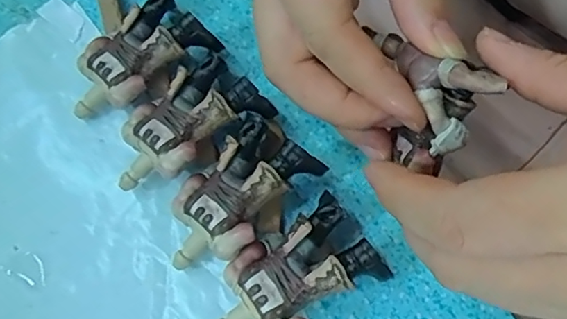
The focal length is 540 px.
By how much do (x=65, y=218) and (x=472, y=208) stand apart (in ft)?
0.504

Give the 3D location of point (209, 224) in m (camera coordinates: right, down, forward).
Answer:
(-0.025, 0.022, 0.191)

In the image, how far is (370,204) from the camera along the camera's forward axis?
8.11 inches

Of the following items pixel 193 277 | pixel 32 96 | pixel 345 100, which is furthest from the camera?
pixel 32 96

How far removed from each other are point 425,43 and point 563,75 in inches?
1.69

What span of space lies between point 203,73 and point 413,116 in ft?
0.279

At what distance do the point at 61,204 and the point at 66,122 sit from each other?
0.034 meters

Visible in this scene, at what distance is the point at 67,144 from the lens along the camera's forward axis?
0.223 metres

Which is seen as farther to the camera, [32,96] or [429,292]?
[32,96]

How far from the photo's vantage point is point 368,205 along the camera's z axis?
0.206 m

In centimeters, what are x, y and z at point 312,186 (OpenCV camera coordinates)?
(1.2, 1.0, 21.0)

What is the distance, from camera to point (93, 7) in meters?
0.244

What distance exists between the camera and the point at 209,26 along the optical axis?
0.774 feet

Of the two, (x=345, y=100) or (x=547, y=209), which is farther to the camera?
(x=345, y=100)

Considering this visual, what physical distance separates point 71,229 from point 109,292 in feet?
0.094

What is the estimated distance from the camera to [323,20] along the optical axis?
0.164 m

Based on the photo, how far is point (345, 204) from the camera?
0.207 meters

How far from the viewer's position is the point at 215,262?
20.4cm

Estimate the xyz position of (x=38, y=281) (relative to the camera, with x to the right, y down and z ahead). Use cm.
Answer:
(-8.8, 4.4, 20.8)

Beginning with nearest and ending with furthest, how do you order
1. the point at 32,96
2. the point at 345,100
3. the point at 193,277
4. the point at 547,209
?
the point at 547,209
the point at 345,100
the point at 193,277
the point at 32,96

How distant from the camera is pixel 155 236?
0.686 ft

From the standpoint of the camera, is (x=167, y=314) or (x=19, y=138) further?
(x=19, y=138)

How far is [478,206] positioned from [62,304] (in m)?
0.152
